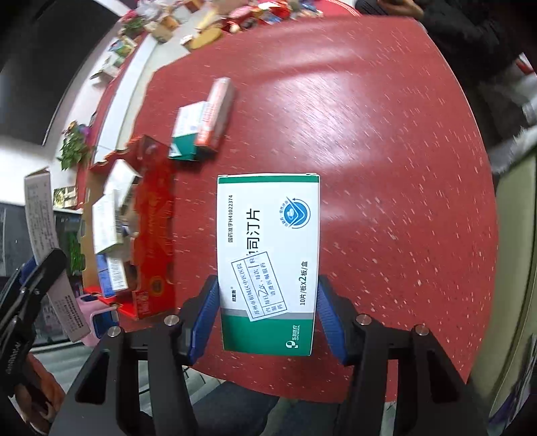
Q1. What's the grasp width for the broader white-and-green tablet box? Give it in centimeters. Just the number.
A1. 5.7

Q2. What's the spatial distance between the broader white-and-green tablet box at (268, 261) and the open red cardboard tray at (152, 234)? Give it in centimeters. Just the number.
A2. 26.4

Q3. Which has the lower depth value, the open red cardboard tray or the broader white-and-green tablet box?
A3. broader white-and-green tablet box

